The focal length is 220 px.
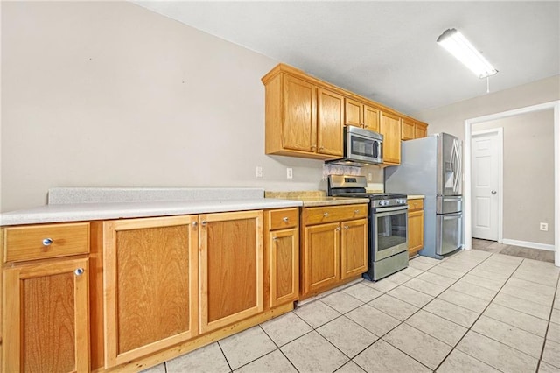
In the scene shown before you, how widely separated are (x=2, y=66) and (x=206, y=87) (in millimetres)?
1256

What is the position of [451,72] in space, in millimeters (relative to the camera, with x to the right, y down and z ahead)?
(2194, -1465, 2779)

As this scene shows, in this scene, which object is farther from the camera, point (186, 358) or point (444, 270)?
point (444, 270)

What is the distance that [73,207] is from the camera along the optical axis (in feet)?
4.27

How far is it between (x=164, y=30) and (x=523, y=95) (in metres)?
4.64

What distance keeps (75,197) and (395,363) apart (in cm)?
227

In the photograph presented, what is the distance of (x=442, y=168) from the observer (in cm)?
316

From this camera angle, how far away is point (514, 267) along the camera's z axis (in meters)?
2.76

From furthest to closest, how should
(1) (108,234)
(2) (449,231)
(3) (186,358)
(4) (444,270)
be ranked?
1. (2) (449,231)
2. (4) (444,270)
3. (3) (186,358)
4. (1) (108,234)

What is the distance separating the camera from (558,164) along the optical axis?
2828 millimetres

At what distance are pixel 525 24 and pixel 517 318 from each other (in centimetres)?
255

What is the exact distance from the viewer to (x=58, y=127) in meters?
1.47

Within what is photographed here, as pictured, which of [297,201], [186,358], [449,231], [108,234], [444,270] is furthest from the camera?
[449,231]

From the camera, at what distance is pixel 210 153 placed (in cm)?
204

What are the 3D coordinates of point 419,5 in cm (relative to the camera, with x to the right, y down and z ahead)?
(113, -146, 175)

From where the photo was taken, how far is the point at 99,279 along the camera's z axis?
1087 mm

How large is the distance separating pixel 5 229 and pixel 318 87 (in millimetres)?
2514

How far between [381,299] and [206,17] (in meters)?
2.95

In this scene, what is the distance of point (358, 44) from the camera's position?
7.26 ft

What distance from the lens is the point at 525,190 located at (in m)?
3.77

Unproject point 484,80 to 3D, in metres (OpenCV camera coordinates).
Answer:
(2.84, -1.46, 3.01)

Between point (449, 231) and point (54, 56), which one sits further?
point (449, 231)

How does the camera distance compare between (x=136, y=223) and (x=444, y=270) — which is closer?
(x=136, y=223)
